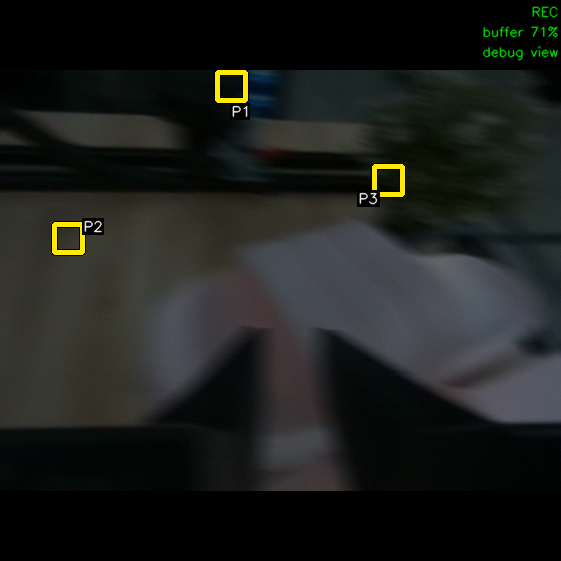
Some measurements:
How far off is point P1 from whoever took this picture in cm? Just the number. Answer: 43.3
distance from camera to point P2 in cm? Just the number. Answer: 44.9
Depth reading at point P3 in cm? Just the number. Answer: 39.9
